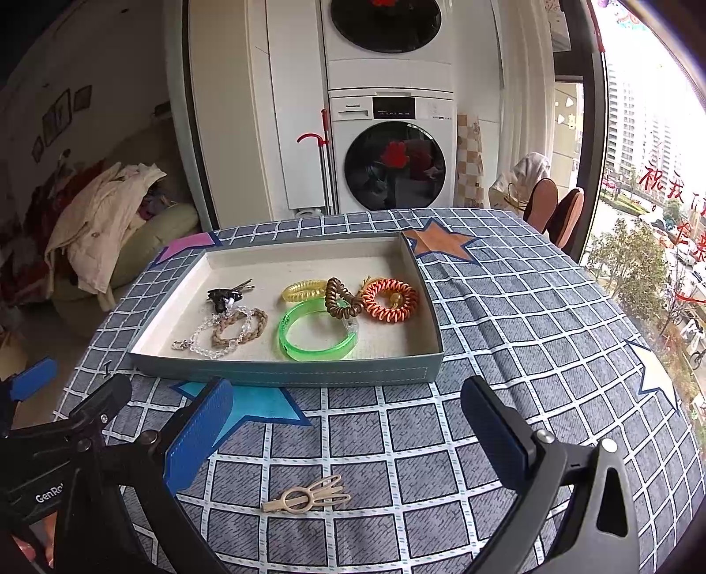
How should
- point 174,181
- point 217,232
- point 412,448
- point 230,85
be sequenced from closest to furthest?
point 412,448 < point 217,232 < point 230,85 < point 174,181

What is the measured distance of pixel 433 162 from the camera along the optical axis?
1149 millimetres

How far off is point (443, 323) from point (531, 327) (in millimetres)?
102

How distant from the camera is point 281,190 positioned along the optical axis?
1.216 metres

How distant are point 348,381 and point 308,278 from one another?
16.9 cm

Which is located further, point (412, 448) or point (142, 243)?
point (142, 243)

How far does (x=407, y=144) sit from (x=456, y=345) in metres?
1.181

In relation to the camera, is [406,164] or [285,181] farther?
[285,181]

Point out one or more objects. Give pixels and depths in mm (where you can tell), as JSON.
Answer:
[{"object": "beige hair clip", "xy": [306, 499], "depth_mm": 138}, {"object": "green bangle", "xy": [315, 336]}, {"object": "shallow box", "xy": [286, 373], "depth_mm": 198}]

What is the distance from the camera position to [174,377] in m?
0.218

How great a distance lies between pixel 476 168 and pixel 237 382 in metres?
1.477

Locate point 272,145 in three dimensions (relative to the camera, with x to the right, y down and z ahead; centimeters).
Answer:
(-34.6, -74.1, 110.8)

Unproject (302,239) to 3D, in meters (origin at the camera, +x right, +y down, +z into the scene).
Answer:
(-0.059, -0.084, 0.361)

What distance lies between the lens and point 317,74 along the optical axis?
924 mm

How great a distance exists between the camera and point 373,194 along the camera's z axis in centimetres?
126.6

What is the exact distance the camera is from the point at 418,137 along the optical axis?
1.078 metres

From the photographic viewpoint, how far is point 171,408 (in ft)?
0.640

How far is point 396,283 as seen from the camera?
28.2cm
